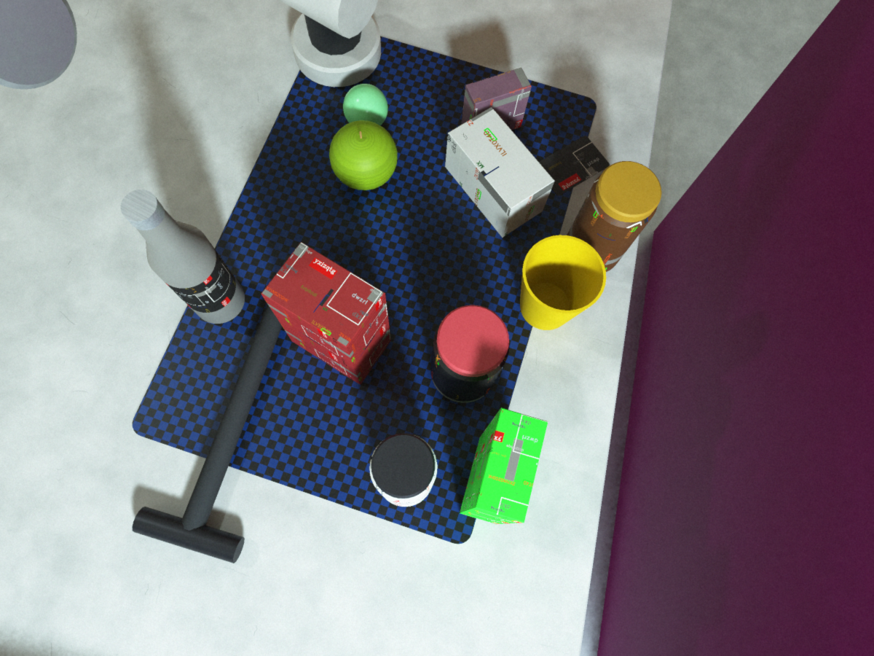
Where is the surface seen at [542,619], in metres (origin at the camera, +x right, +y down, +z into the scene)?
(0.110, 0.304, 0.661)

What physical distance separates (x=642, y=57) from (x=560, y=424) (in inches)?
20.90

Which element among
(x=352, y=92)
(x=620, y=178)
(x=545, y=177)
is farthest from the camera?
(x=352, y=92)

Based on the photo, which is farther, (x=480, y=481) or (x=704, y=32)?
(x=704, y=32)

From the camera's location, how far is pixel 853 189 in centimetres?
79.2

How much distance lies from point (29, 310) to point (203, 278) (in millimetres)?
269

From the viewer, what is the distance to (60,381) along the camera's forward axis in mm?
719

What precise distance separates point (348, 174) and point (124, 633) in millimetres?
546

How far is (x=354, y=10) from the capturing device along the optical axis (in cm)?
74.7

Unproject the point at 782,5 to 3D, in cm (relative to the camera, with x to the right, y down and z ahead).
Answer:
(104.0, -97.0, 190.7)

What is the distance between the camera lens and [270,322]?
720 mm

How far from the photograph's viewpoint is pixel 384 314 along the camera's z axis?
25.17 inches

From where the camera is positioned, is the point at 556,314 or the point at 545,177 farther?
the point at 545,177

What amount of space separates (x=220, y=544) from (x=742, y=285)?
2.889 feet

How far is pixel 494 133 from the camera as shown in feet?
2.45

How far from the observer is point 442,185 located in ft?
2.66

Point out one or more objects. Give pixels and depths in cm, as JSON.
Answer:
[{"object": "bottle", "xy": [184, 259], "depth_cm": 59.8}, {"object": "ball", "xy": [365, 104], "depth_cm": 78.0}]

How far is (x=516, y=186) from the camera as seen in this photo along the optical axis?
0.73 meters
